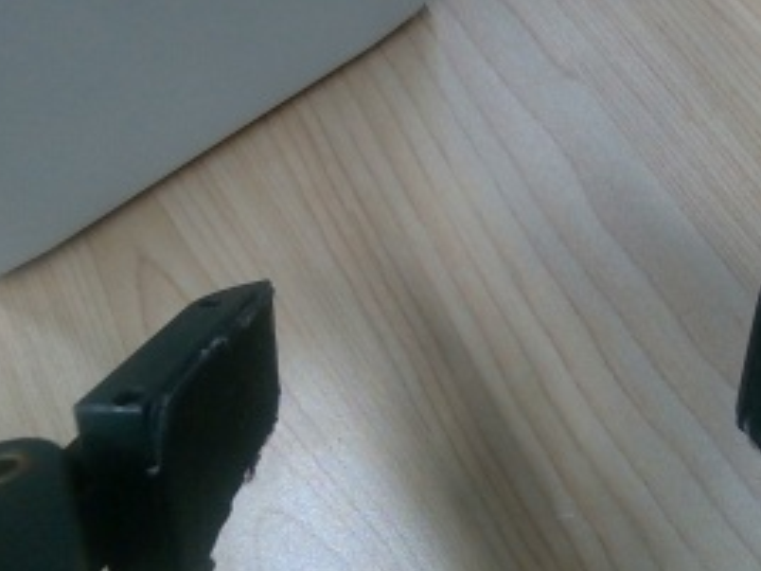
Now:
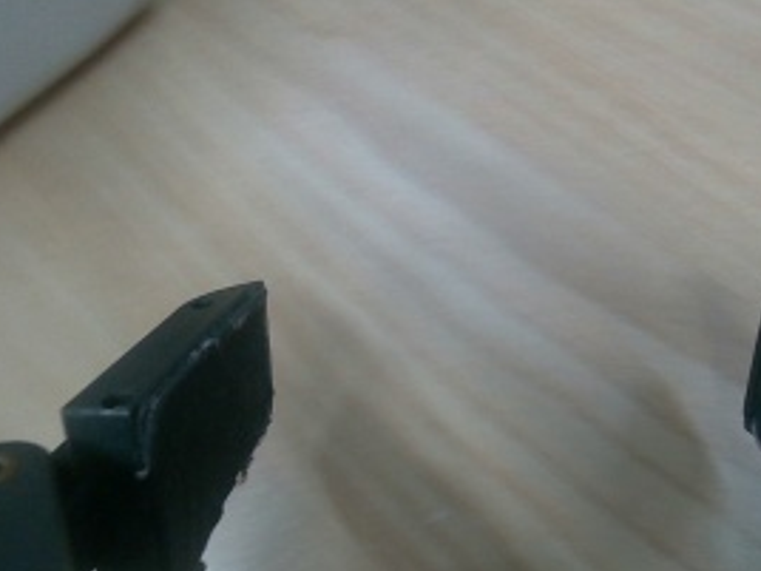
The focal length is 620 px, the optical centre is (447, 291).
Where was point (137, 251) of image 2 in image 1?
[380, 234]
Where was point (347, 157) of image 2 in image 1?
[560, 198]
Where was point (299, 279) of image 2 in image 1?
[500, 295]
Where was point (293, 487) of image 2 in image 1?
[464, 454]
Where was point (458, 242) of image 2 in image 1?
[633, 301]
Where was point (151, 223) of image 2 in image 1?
[394, 212]
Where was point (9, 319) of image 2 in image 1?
[279, 262]
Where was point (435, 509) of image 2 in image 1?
[562, 503]
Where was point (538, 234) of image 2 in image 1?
[700, 312]
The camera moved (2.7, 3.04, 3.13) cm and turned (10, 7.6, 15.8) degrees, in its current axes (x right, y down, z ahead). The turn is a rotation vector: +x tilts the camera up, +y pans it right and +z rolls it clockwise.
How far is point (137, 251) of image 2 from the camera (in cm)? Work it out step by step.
Match in image 1: (380, 234)
Lens distortion: small
Without the rotation = (380, 234) rotated by (-10, -7.6, -15.8) degrees = (297, 374)
Parallax in x = 297 - 137 = 160 px
Pixels from centre = 297 - 447 = -150 px
Depth = (focal length * move right - pixels from centre * move ahead) / parallax = (620 * 2.7 - (-150) * 3.13) / 160 = (1674 - (-469.5)) / 160 = 2143.5 / 160 = 13.4 cm
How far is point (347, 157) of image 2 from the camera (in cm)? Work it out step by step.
Match in image 1: (560, 198)
Lens distortion: small
Without the rotation = (560, 198) rotated by (-10, -7.6, -15.8) degrees = (462, 291)
Parallax in y = 291 - 157 = 134 px
Pixels from centre = 291 - 291 = 0 px
Depth = (focal length * move down - pixels from centre * move ahead) / parallax = (620 * 3.04 - 0 * 3.13) / 134 = (1884.8 - 0) / 134 = 1884.8 / 134 = 14.1 cm
